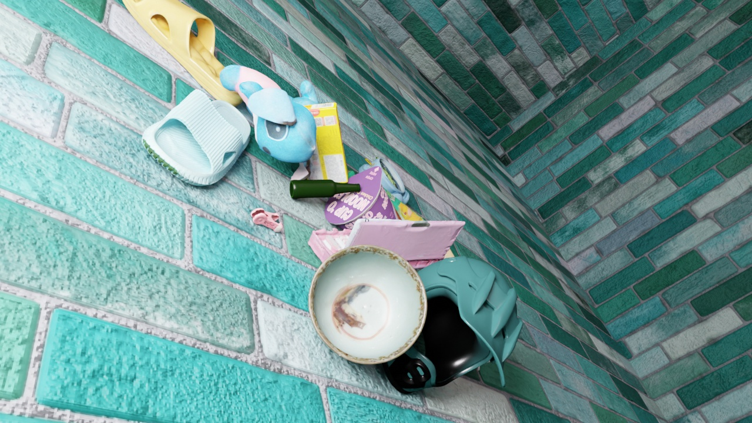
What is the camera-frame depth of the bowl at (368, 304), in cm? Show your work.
Opposite edges: (368, 245), (368, 364)
True size across the line of sight ~ 16.6 cm
Apparent size = 364 - 245 = 119 px
Focal length ~ 540 px
Depth = focal length * true size / apparent size = 540 * 16.6 / 119 = 75.3 cm
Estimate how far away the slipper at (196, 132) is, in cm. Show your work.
Opposite edges: (167, 169), (232, 105)
True size across the line of sight ~ 13.4 cm
Apparent size = sqrt((232 - 167)**2 + (169 - 105)**2) = 91 px
Depth = focal length * true size / apparent size = 540 * 13.4 / 91 = 79.5 cm
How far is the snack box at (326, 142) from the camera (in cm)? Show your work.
Opposite edges: (324, 103), (328, 179)
True size across the line of sight ~ 13.8 cm
Apparent size = sqrt((328 - 324)**2 + (179 - 103)**2) = 76 px
Depth = focal length * true size / apparent size = 540 * 13.8 / 76 = 98.1 cm
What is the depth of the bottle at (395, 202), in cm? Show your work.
Opposite edges: (361, 167), (422, 221)
True size across the line of sight ~ 16.4 cm
Apparent size = sqrt((422 - 361)**2 + (221 - 167)**2) = 81 px
Depth = focal length * true size / apparent size = 540 * 16.4 / 81 = 109.3 cm
